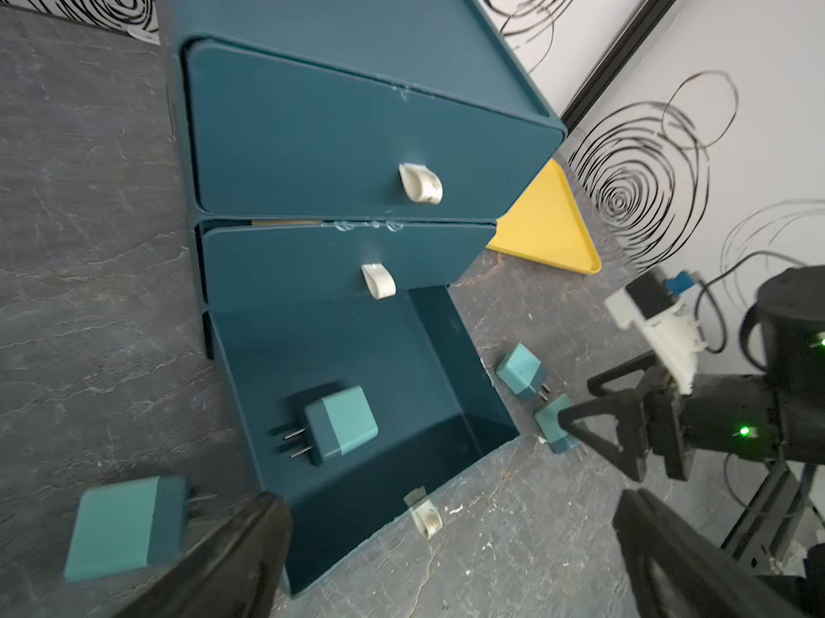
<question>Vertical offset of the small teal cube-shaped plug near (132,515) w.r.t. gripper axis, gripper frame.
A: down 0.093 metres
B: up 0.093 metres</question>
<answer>A</answer>
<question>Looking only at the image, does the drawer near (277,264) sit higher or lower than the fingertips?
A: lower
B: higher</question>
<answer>B</answer>
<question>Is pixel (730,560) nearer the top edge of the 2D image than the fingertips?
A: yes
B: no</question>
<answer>B</answer>
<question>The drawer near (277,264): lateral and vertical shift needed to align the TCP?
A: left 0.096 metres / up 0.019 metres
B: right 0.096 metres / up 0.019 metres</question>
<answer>A</answer>
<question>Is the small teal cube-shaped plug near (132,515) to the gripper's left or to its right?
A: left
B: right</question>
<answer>A</answer>
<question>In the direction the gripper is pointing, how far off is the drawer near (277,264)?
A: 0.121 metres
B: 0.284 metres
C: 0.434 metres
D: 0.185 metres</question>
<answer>A</answer>
